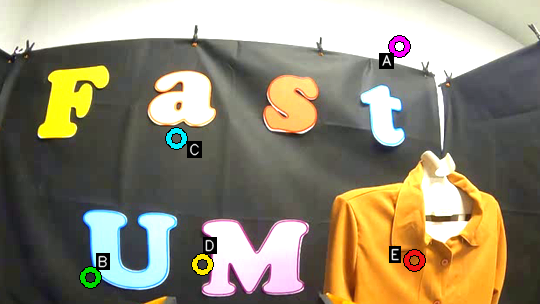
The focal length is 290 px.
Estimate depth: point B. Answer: 73.4 cm
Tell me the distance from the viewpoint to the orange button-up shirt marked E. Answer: 40.8 cm
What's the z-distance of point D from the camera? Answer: 85.1 cm
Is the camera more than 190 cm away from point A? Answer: no
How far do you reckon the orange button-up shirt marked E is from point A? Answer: 125.5 cm
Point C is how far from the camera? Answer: 91.0 cm
